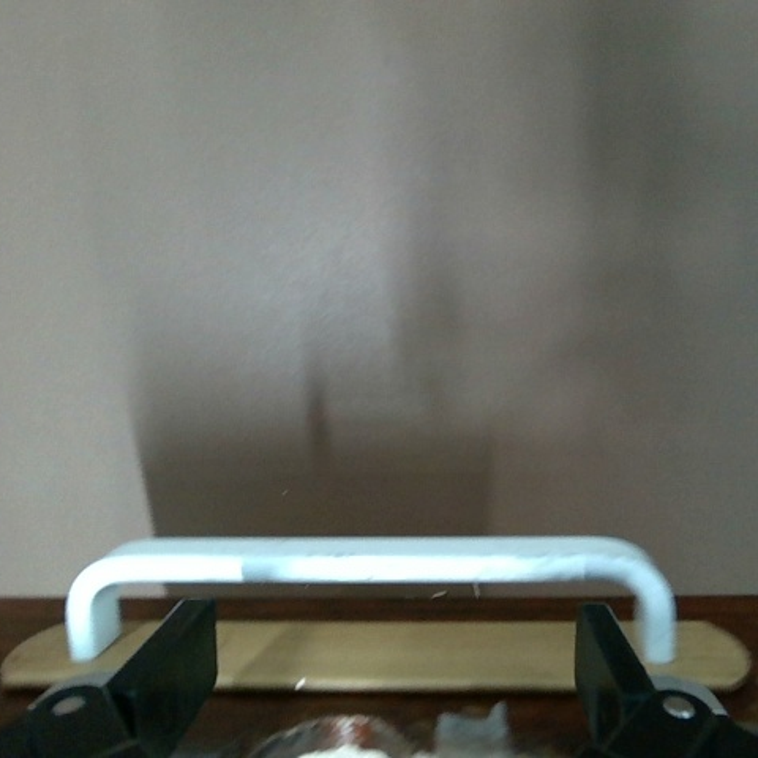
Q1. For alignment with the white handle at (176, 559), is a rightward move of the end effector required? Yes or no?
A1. no

